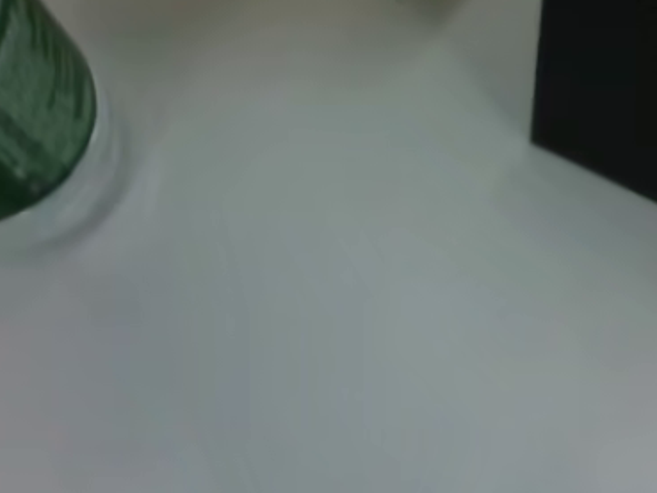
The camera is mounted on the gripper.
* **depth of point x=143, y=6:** 31.3cm
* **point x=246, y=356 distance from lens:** 27.6cm
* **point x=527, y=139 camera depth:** 28.4cm
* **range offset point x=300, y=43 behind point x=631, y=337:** 4.0cm
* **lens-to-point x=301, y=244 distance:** 28.4cm
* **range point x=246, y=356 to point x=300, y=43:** 8.9cm
